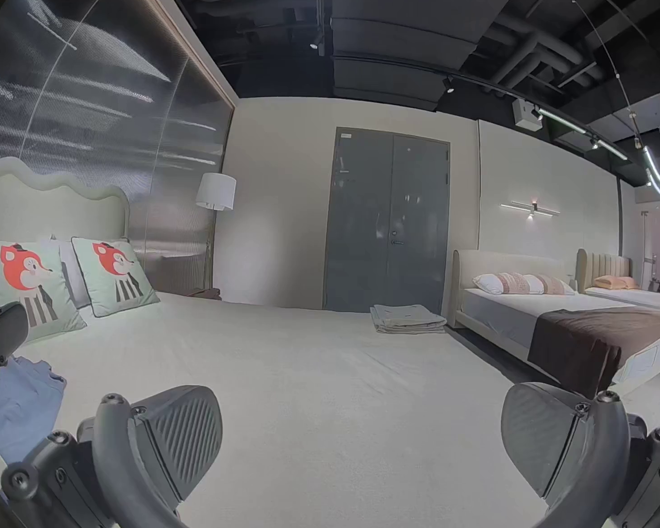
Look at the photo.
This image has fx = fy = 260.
<question>How far apart, point to point, are the point at x=231, y=190 and the point at x=369, y=260?
A: 1.6 feet B: 10.1 feet C: 2.9 feet D: 5.4 feet</question>
<answer>D</answer>
<question>the depth at the point at x=250, y=66?
A: 4.3 feet B: 9.3 feet C: 20.1 feet D: 43.1 feet</question>
<answer>B</answer>
<question>Tell me: the point at x=231, y=190 or the point at x=369, y=260, which is nearer the camera?
A: the point at x=369, y=260 B: the point at x=231, y=190</question>
<answer>B</answer>
<question>closer one? the point at x=487, y=225 / the point at x=449, y=462
A: the point at x=487, y=225 B: the point at x=449, y=462</question>
<answer>B</answer>
<question>From this vantage point, how far off is the point at x=223, y=228?
A: 9.6 feet B: 16.1 feet C: 27.0 feet D: 5.7 feet</question>
<answer>A</answer>
<question>How much distance lies between the point at x=560, y=192 and the point at x=250, y=66, point to point?
A: 49.8 feet B: 86.8 feet C: 28.5 feet D: 16.4 feet</question>
<answer>D</answer>
